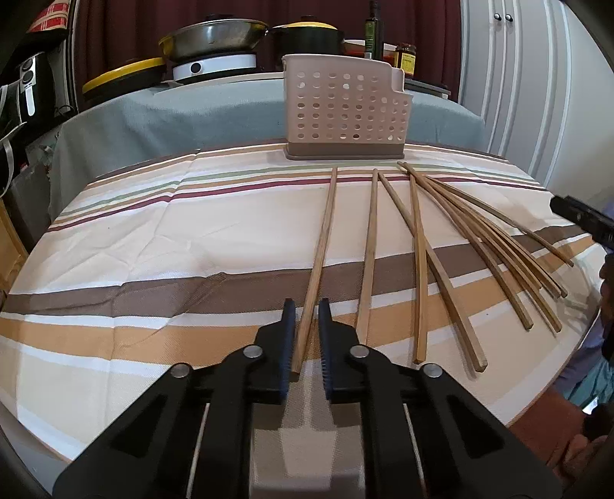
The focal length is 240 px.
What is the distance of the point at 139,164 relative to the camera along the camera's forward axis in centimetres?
34.1

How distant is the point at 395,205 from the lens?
0.222 meters

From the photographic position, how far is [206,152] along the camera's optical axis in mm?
347

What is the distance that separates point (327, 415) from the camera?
88 mm

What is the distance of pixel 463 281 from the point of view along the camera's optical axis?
14.6 cm

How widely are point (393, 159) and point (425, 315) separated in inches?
10.64

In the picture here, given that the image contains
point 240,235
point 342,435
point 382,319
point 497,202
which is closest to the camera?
point 342,435

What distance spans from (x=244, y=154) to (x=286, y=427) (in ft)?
1.133

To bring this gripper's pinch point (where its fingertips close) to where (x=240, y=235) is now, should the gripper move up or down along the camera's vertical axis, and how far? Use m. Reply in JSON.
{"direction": "up", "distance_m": 0.045}

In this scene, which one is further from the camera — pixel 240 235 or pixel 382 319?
pixel 240 235

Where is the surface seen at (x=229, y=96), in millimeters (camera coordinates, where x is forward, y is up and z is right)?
(428, 339, -175)

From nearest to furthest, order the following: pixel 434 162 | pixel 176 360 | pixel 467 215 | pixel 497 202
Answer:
pixel 176 360 < pixel 467 215 < pixel 497 202 < pixel 434 162

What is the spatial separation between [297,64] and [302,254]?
231mm

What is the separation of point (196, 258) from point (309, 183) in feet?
0.478

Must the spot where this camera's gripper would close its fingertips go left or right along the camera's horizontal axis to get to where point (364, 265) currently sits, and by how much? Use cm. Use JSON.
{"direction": "right", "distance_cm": 3.9}

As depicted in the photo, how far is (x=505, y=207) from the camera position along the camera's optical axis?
0.777ft

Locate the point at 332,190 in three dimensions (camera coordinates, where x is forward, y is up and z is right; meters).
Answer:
(0.236, 0.059, 0.025)

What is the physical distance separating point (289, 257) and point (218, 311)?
6.2 centimetres

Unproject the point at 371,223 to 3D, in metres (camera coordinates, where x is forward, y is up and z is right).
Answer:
(0.194, 0.021, 0.054)

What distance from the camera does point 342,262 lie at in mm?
161

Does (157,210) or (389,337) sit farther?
(157,210)

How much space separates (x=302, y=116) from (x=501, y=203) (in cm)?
30.0

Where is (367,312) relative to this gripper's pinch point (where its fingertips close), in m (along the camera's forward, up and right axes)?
(-0.001, -0.002, 0.035)

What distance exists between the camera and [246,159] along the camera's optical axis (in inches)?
12.39

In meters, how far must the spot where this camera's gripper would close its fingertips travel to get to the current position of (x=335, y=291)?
0.023

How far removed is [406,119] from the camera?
293 millimetres

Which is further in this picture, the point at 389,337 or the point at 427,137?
the point at 427,137
